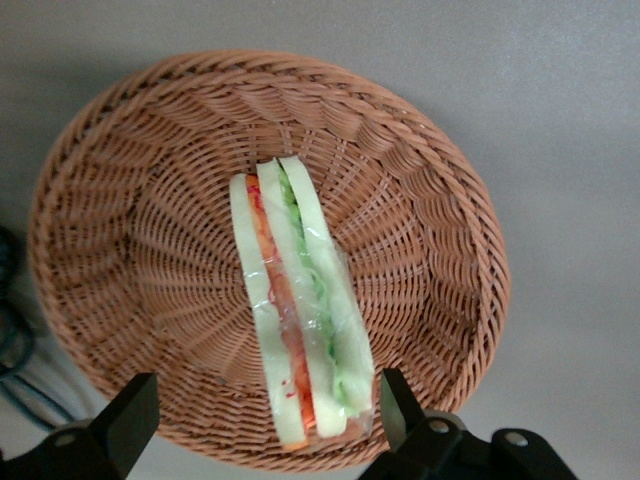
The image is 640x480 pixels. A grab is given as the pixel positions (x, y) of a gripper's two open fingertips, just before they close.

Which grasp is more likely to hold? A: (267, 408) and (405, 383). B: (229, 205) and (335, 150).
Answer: A

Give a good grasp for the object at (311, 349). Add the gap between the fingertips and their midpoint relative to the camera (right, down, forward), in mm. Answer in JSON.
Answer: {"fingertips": [[256, 364], [387, 329]], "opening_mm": 70, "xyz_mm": [-2, 51, 193]}

